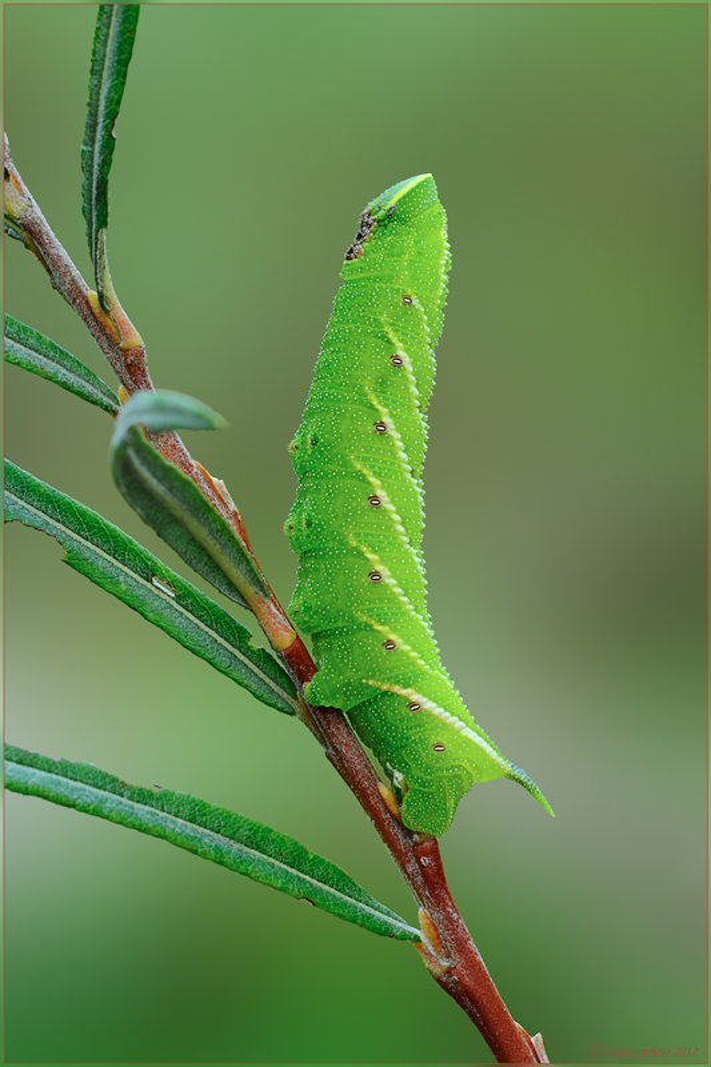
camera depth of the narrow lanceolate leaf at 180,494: 5 in.
